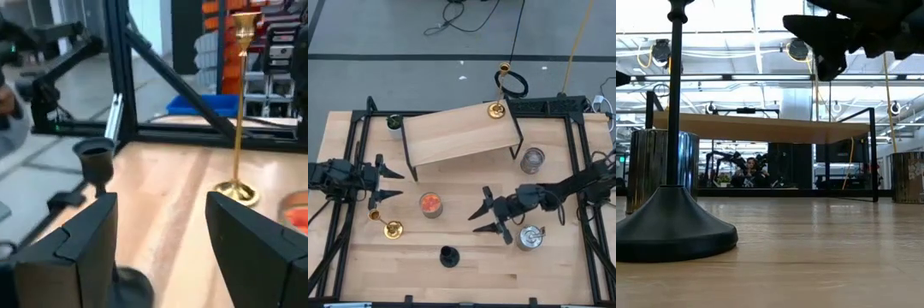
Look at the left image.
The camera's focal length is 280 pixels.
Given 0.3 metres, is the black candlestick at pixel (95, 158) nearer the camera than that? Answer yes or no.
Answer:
yes
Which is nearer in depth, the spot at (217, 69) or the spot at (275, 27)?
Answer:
the spot at (275, 27)
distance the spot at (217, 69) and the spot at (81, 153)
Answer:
about 2.469 metres
